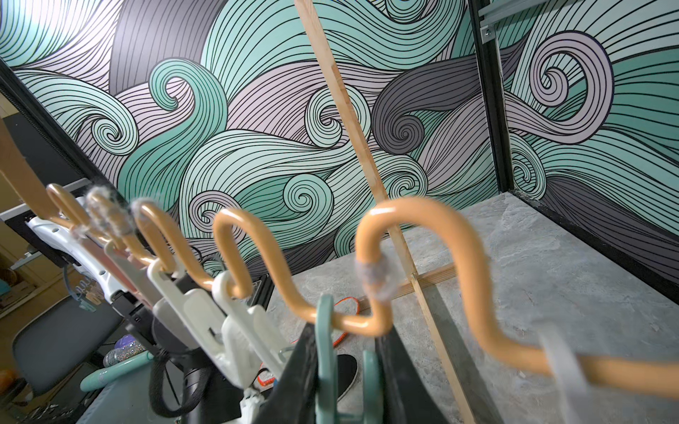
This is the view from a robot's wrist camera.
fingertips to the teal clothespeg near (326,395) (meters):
0.030
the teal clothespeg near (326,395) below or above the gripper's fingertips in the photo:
below
